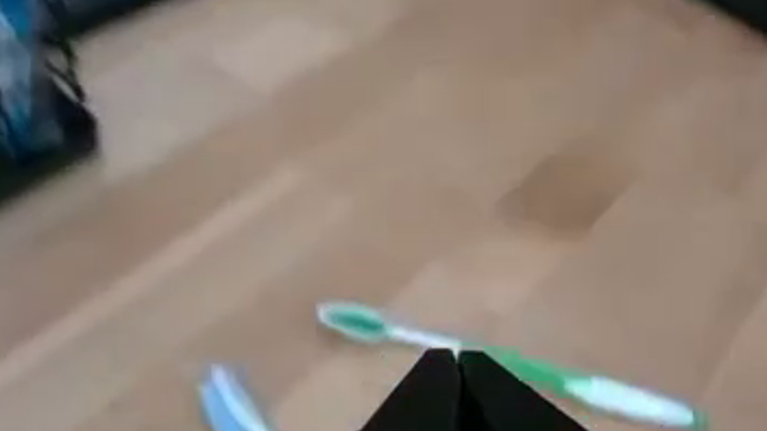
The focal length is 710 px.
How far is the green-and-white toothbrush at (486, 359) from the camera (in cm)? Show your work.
Real size: about 18.7 cm
Edges: (316, 310), (705, 424)
Size in the image = sqrt((705 - 316)^2 + (424 - 310)^2) = 405 px
Depth = focal length * real size / size in the image = 710 * 18.7 / 405 = 32.8 cm
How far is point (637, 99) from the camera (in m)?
0.461
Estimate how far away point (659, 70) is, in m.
0.486
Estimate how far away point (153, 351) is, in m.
0.301
